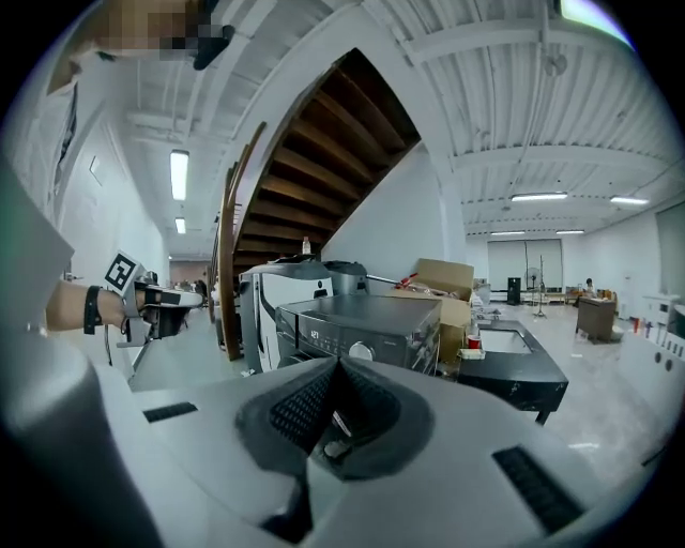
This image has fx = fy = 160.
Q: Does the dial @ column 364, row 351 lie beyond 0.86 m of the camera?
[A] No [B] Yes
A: [A]
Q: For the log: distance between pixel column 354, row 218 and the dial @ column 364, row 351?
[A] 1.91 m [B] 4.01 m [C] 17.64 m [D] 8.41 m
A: [A]
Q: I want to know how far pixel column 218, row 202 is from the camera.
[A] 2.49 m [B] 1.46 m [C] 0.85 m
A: [A]
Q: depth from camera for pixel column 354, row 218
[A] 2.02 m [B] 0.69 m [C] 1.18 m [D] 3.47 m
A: [A]
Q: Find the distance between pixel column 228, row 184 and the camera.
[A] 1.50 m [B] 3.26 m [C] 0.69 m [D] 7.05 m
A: [A]
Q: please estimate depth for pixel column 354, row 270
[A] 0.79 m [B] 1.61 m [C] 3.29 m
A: [B]
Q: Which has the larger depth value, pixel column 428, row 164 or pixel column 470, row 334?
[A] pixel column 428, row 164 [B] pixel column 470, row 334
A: [A]
